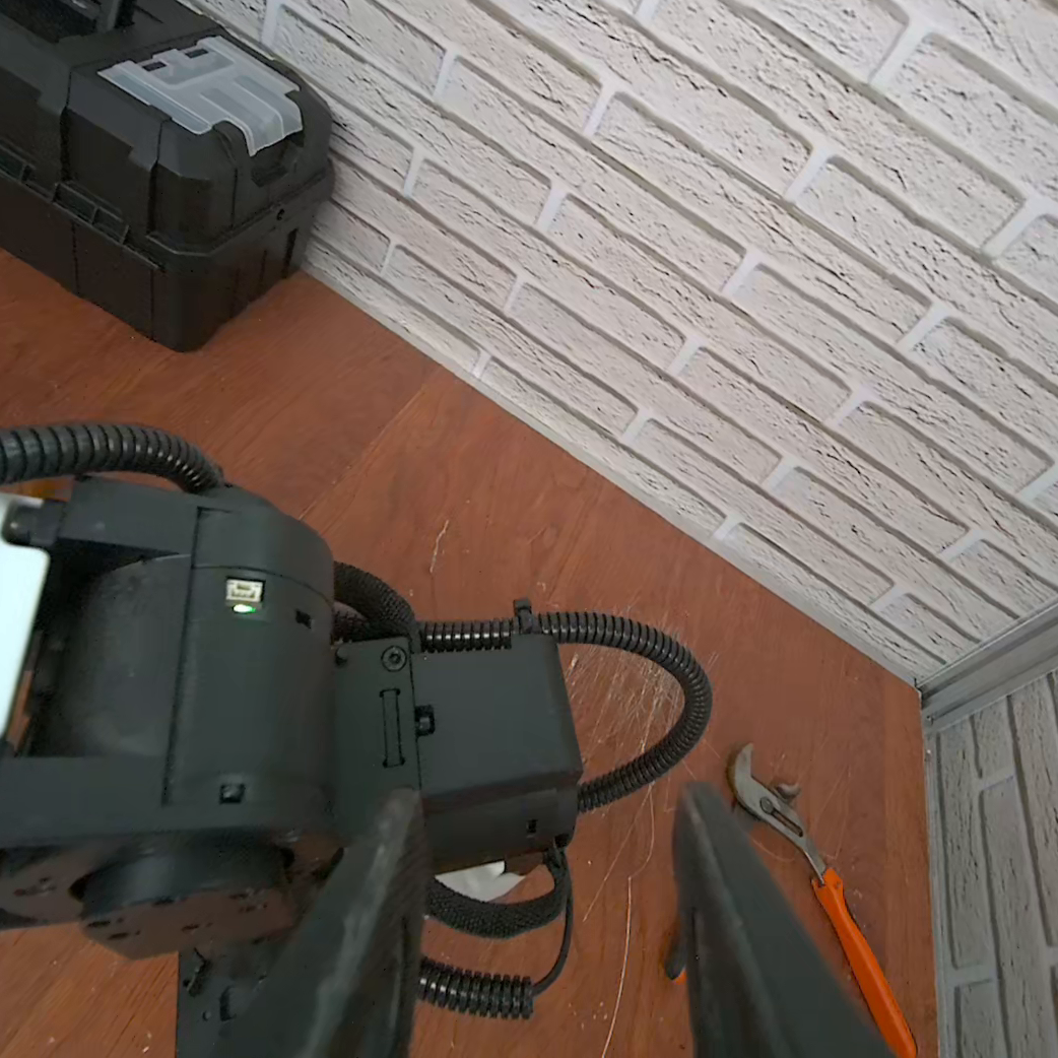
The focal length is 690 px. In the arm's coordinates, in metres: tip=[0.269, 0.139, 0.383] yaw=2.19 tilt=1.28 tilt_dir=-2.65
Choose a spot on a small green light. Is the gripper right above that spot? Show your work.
Small green light: pixel (247, 609)
Going straight down, the gripper lands: below the image
Offset right in the image ≈ -0.052 m
Offset up in the image ≈ 0.053 m
Image right, in the arm's axes = (cos(yaw), sin(yaw)) = (cos(2.19), sin(2.19)) = (-0.580, 0.814)
Image up, in the arm's axes = (-sin(yaw), cos(yaw)) = (-0.814, -0.580)
Move = offset right × image right + offset up × image up = -0.052 × (-0.580, 0.814) + 0.053 × (-0.814, -0.580) = (-0.013, -0.073) m
Goal = tip + move = (0.269, 0.139) + (-0.013, -0.073) = (0.256, 0.066) m
Length of the move = √((-0.013)² + (-0.073)²) = 0.074 m
Lined up (within 0.02 m)? 0.074 ≥ 0.02, so no
